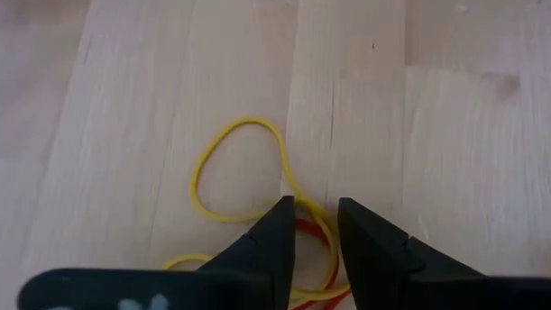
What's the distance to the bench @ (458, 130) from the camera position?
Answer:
approximately 103 mm
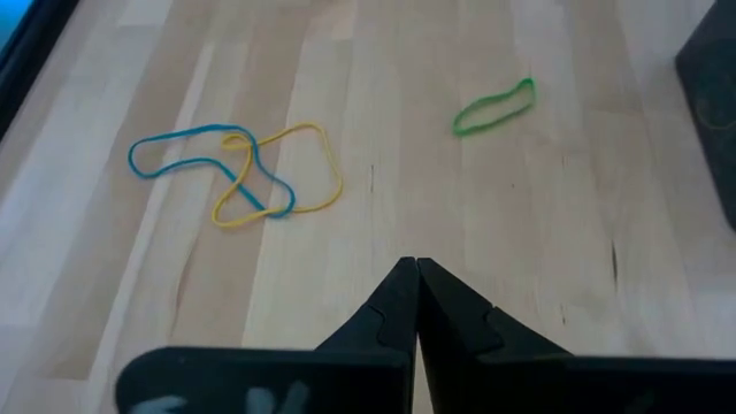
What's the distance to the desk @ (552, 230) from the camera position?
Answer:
approximately 253 mm
